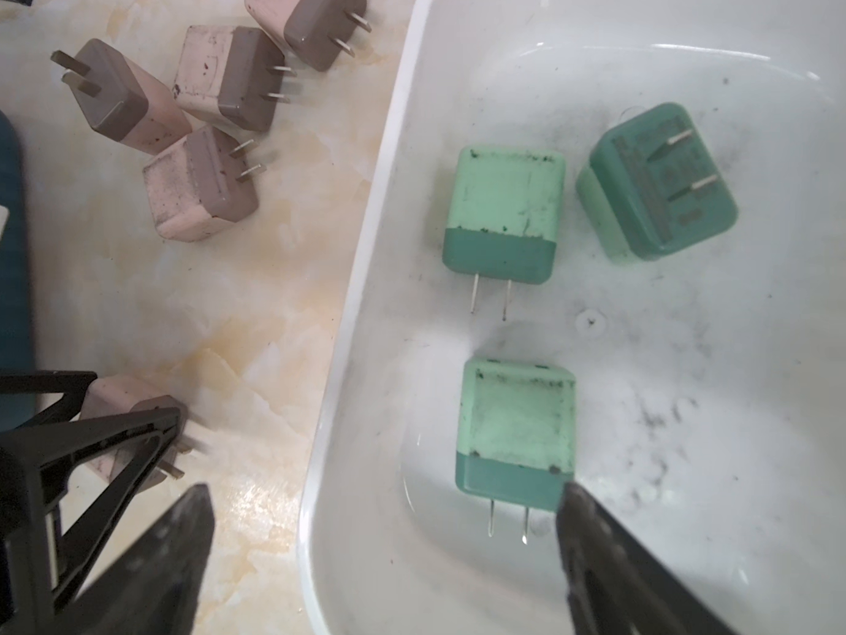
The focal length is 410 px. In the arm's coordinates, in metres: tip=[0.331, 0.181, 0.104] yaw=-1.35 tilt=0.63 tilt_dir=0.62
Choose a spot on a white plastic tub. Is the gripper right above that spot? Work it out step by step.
White plastic tub: at (775, 359)
Spot straight below the gripper: (447, 434)
Error right in the picture ≈ 0.123 m
Error up in the picture ≈ 0.033 m
Picture right, in the arm's axes = (cos(yaw), sin(yaw)) = (cos(-1.35), sin(-1.35)) = (0.219, -0.976)
Picture up, in the arm's axes = (-sin(yaw), cos(yaw)) = (0.976, 0.219)
Move = error right × picture right + error up × picture up = 0.123 × (0.219, -0.976) + 0.033 × (0.976, 0.219) = (0.059, -0.113) m
Target = tip + move = (0.331, 0.181) + (0.059, -0.113) = (0.390, 0.068) m
Distance to move = √(0.059² + (-0.113)²) = 0.127 m
Lined up (within 0.02 m)? 0.127 ≥ 0.02, so no
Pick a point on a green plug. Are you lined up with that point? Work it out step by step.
Green plug: at (653, 193)
Spot straight below the gripper: (447, 434)
Error right in the picture ≈ 0.071 m
Error up in the picture ≈ 0.082 m
Picture right, in the arm's axes = (cos(yaw), sin(yaw)) = (cos(-1.35), sin(-1.35)) = (0.219, -0.976)
Picture up, in the arm's axes = (-sin(yaw), cos(yaw)) = (0.976, 0.219)
Move = error right × picture right + error up × picture up = 0.071 × (0.219, -0.976) + 0.082 × (0.976, 0.219) = (0.096, -0.051) m
Target = tip + move = (0.331, 0.181) + (0.096, -0.051) = (0.427, 0.130) m
Distance to move = √(0.096² + (-0.051)²) = 0.109 m
Lined up (within 0.02 m)? 0.109 ≥ 0.02, so no
